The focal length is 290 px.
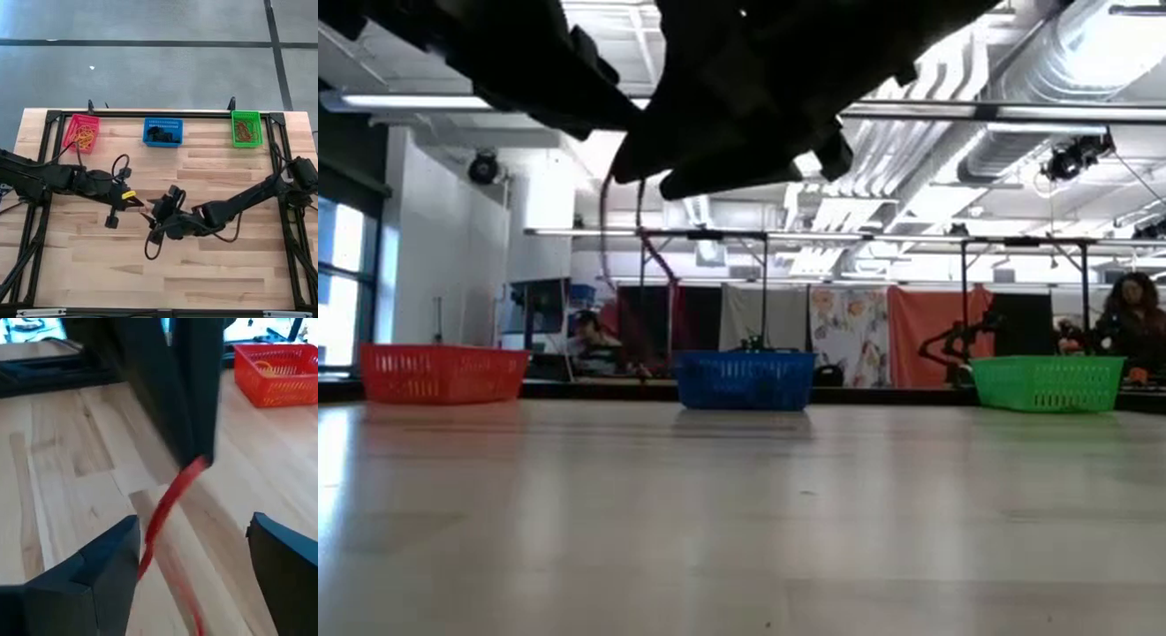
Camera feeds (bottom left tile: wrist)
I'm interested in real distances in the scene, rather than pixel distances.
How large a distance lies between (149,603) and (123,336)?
196mm

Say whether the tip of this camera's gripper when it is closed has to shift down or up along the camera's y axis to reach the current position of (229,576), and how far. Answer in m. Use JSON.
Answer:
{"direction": "down", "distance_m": 0.065}

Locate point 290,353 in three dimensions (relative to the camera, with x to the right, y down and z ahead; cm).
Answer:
(22.6, -21.2, 48.1)

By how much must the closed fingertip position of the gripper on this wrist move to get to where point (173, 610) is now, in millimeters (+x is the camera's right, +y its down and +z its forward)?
(-4, 84, 109)

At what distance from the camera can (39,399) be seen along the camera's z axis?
406mm

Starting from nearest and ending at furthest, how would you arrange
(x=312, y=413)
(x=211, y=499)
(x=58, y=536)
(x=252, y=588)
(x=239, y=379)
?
(x=252, y=588), (x=58, y=536), (x=211, y=499), (x=312, y=413), (x=239, y=379)

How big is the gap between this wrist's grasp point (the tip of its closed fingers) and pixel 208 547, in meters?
0.159

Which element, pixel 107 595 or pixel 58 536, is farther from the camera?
pixel 58 536

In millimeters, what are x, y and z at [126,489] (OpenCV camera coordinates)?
(-33, 13, 299)

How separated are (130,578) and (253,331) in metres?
0.685

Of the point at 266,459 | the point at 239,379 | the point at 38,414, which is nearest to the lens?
the point at 266,459

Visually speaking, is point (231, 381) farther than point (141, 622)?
Yes

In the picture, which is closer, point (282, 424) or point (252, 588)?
point (252, 588)

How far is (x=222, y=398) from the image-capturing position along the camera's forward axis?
1.449 feet

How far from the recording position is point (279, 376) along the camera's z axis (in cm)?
38.7

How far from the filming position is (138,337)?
0.080 metres

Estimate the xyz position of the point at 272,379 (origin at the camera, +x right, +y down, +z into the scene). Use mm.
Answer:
(157, -134, 387)

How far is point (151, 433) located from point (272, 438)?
16.2cm

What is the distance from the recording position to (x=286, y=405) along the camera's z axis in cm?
43.3

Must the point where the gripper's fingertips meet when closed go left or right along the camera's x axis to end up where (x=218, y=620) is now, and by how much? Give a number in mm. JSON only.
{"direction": "right", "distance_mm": 30}

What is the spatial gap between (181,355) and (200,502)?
0.220m

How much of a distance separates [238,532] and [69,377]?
32.2cm

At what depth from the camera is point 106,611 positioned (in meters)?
0.066

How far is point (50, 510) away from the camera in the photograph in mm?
276

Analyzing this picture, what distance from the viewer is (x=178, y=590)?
0.750 ft

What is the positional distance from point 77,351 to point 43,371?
0.108 m

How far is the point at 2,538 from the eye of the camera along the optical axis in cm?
25.2
